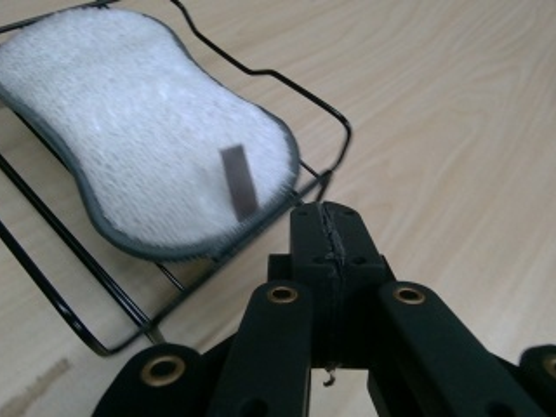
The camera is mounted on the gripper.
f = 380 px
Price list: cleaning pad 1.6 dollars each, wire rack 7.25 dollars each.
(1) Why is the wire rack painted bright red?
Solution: It isn't red; it's black.
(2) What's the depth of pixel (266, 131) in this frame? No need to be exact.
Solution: 18 centimeters
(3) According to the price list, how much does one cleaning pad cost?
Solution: One cleaning pad costs 1.6 dollars.
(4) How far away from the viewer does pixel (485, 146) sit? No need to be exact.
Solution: 28 centimeters
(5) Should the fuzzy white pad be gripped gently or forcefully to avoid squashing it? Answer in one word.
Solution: Gently
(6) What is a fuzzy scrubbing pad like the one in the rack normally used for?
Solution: Cleaning dishes and surfaces
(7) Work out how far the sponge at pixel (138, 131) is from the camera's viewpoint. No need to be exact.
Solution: 17 centimeters
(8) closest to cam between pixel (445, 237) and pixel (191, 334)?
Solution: pixel (191, 334)
